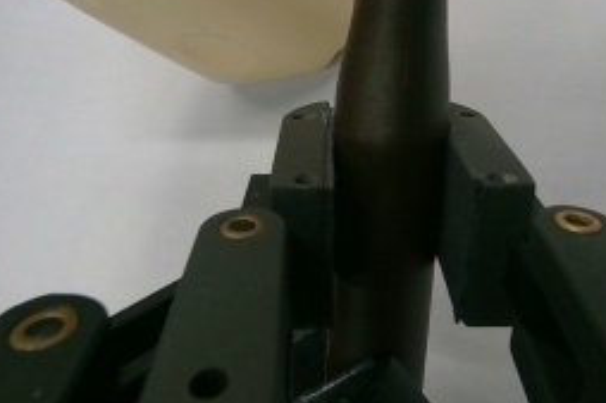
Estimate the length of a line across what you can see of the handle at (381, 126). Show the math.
Actual size ~ 2.0 cm
Opposite edges: (334, 125), (446, 129)
Size in the image = sqrt((446 - 334)**2 + (129 - 125)**2) = 112 px
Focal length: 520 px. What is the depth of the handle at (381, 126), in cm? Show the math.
Distance = focal length * actual size / size in the image = 520 * 2.0 / 112 = 9.3 cm
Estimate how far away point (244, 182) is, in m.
0.237
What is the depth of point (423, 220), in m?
0.095
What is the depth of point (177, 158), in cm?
26.6
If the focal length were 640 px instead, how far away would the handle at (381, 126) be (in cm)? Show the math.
Distance = focal length * actual size / size in the image = 640 * 2.0 / 112 = 11.4 cm
